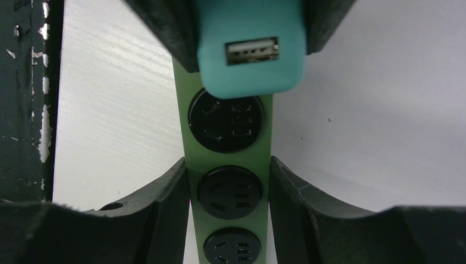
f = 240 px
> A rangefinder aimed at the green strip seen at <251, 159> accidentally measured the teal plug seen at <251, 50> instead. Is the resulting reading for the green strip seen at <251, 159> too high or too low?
Too low.
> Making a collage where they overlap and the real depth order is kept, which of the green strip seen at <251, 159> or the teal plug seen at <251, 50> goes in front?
The teal plug.
